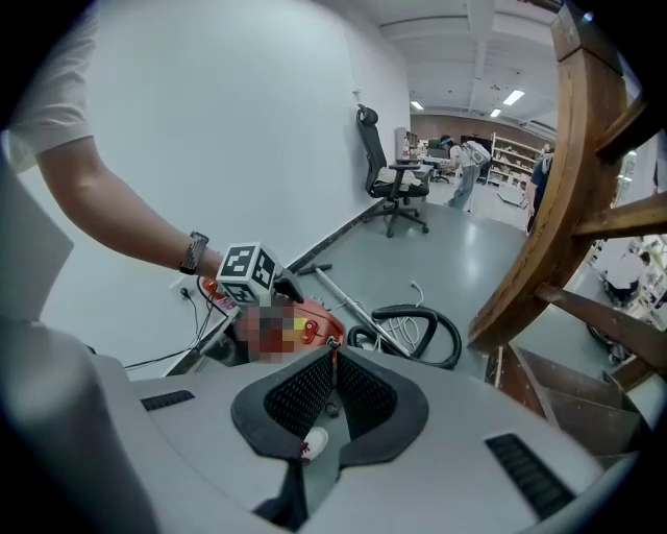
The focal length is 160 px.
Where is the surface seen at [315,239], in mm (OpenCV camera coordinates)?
(-154, -234, 1217)

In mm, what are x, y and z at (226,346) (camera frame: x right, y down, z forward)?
(-334, 240, 403)

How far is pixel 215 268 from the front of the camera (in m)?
0.230

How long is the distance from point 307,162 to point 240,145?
0.448 metres

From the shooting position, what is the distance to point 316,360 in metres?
0.090

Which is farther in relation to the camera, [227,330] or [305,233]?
[305,233]

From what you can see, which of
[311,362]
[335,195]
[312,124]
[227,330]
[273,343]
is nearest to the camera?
[311,362]

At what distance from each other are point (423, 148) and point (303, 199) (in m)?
4.689

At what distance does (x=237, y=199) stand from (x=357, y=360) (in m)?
0.858

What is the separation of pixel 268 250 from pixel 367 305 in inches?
29.73

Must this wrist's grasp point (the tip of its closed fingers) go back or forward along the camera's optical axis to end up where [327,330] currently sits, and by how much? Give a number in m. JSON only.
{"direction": "forward", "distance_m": 0.277}

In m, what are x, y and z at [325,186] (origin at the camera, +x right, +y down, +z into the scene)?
(-0.069, -0.625, 1.104)

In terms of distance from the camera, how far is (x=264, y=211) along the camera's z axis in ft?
2.646

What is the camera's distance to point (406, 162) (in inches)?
53.51

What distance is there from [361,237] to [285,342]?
1233 mm

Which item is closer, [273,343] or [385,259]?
[273,343]

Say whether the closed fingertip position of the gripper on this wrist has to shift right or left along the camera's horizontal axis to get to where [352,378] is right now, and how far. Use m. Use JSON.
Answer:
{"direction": "right", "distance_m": 0.018}

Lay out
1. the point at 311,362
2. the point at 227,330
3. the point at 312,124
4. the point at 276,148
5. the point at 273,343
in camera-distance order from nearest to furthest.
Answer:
1. the point at 311,362
2. the point at 273,343
3. the point at 227,330
4. the point at 276,148
5. the point at 312,124

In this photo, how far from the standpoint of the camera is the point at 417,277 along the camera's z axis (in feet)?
3.275

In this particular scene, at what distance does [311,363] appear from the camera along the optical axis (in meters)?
0.087

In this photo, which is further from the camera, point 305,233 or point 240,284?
point 305,233

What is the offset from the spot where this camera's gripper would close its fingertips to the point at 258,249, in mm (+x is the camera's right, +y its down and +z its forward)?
(-104, -82, 111)

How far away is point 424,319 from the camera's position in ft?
2.518

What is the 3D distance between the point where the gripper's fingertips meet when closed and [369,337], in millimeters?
691

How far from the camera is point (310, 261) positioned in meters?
1.234

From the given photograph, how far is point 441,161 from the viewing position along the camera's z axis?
10.874ft

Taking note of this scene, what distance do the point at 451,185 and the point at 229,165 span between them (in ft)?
17.458
